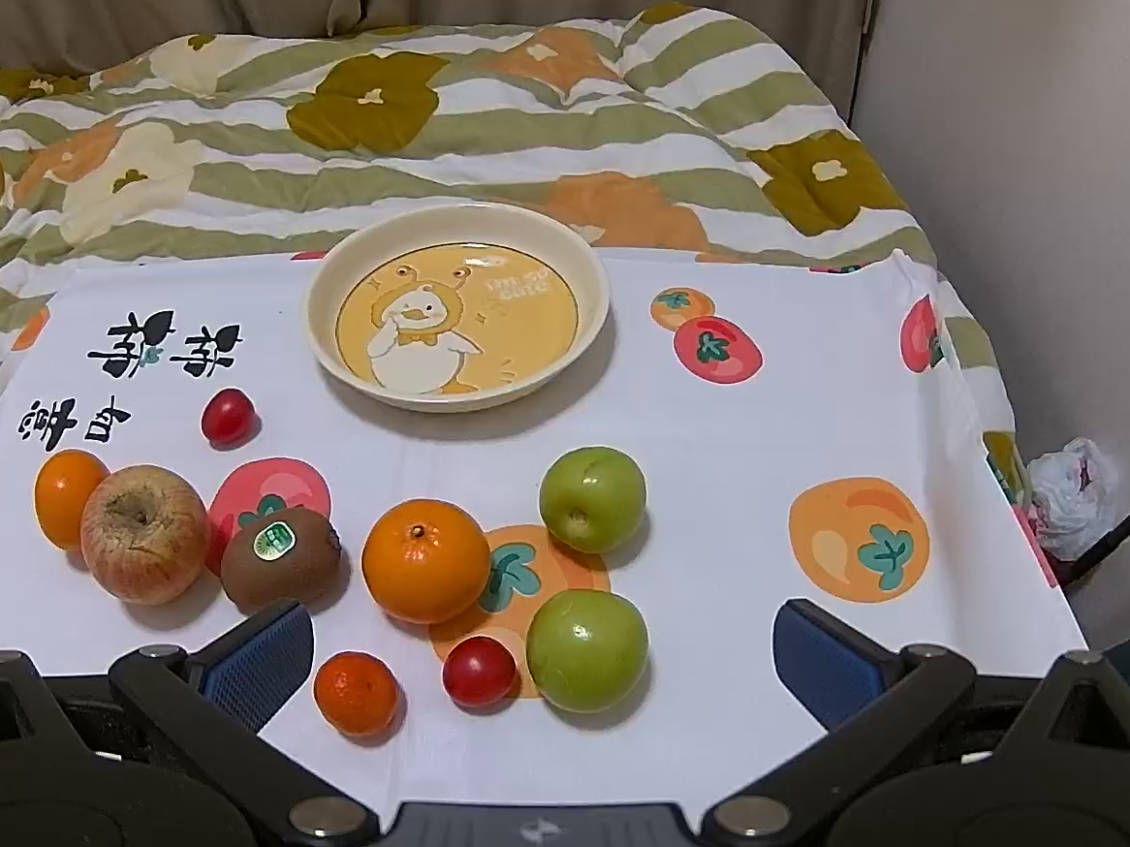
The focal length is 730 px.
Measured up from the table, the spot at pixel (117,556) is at 6 centimeters.
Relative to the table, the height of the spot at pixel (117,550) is 6 centimeters.
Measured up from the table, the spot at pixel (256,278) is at 0 centimeters.
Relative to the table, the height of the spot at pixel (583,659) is 4 centimeters.
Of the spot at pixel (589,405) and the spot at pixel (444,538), the spot at pixel (589,405) is lower.
